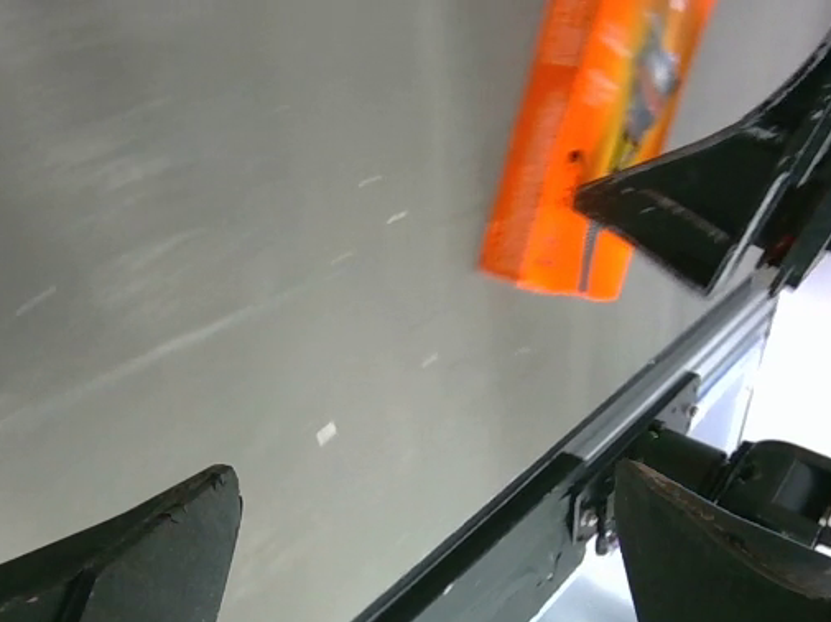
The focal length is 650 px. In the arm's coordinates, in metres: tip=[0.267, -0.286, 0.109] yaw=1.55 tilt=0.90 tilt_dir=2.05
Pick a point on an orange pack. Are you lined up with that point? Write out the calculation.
Orange pack: at (611, 66)
Spot straight below the gripper: (207, 364)
Offset right in the image: about 0.185 m
Offset up in the image: about 0.083 m
Image right, in the arm's axes = (cos(yaw), sin(yaw)) = (cos(1.55), sin(1.55)) = (0.021, 1.000)
Image up, in the arm's axes = (-sin(yaw), cos(yaw)) = (-1.000, 0.021)
Move = offset right * image right + offset up * image up = 0.185 * (0.021, 1.000) + 0.083 * (-1.000, 0.021) = (-0.079, 0.187) m
Target = tip + move = (0.267, -0.286) + (-0.079, 0.187) = (0.188, -0.099) m
Length of the move = sqrt((-0.079)^2 + 0.187^2) = 0.203 m
Lined up (within 0.02 m)? 0.203 >= 0.02, so no
